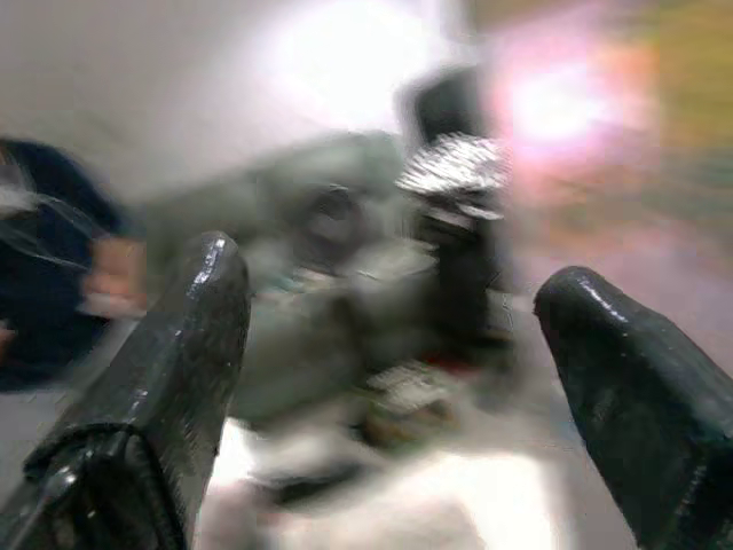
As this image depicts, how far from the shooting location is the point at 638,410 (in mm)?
69

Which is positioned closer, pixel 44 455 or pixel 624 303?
pixel 44 455

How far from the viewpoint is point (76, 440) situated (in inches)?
2.22

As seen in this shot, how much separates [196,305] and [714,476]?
0.246 ft

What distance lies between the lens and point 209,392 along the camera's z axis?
0.072 meters

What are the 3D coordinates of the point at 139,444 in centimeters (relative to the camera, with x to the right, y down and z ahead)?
(-2.8, 2.2, 5.7)

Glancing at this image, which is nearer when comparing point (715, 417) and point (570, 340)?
point (715, 417)

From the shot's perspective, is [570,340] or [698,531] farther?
[570,340]

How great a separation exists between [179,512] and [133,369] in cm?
2.1

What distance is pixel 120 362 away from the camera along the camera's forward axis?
0.205ft

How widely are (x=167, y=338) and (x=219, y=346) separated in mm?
13

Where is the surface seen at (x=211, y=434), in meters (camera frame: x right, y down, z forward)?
(-0.024, 0.026, 0.074)

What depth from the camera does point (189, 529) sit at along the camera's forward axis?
2.61 inches

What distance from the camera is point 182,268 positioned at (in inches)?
3.34

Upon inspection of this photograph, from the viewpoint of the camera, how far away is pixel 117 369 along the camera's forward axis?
0.202 ft

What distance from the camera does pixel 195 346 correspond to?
2.73 inches

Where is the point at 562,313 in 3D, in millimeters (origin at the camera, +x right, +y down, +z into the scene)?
(41, 9, 93)

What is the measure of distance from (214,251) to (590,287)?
7.3 centimetres

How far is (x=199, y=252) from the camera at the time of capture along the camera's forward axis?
8.9cm
